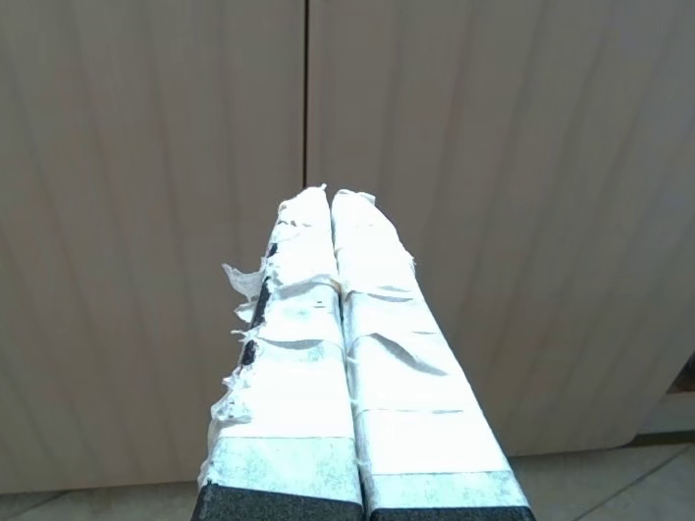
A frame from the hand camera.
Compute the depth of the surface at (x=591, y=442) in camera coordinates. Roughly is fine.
84 cm

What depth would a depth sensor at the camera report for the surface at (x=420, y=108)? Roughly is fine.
45 cm

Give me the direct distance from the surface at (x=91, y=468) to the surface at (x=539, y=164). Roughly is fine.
59 cm

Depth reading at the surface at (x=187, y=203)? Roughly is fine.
48 cm

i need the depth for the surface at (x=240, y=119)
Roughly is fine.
43 cm

